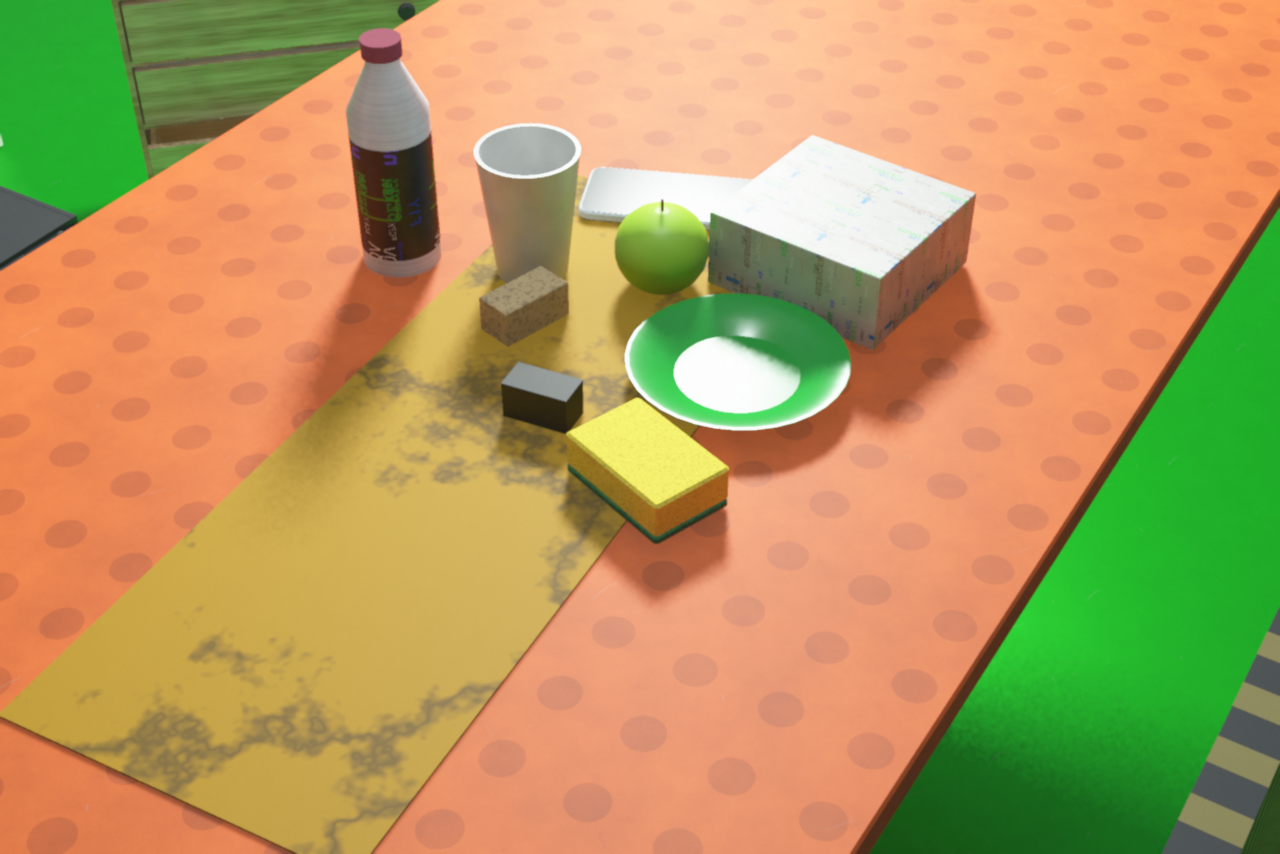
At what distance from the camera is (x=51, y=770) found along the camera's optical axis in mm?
952

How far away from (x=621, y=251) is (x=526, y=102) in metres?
0.32

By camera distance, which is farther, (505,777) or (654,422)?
(654,422)

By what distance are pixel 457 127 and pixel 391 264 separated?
9.20 inches

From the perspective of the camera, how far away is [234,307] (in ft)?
4.25

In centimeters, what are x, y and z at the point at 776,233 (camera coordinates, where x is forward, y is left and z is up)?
(125.4, -10.0, 14.1)

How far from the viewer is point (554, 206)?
4.136ft

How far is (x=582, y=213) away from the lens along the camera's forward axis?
4.538ft

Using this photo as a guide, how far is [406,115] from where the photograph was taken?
1246 mm

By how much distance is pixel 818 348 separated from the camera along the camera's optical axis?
123.2 cm

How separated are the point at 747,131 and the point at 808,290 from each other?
29.1cm

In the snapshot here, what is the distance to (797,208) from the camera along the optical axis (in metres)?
1.28

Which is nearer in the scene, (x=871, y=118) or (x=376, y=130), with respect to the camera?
(x=376, y=130)

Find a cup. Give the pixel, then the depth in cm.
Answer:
[529,202], 125.0 cm

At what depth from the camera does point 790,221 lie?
1266mm

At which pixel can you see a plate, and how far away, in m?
(738,361), 1.233 m

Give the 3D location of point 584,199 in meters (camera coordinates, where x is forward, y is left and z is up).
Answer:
(1.394, 0.045, 0.185)

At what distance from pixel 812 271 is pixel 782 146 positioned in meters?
0.27

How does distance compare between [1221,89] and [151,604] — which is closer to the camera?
[151,604]
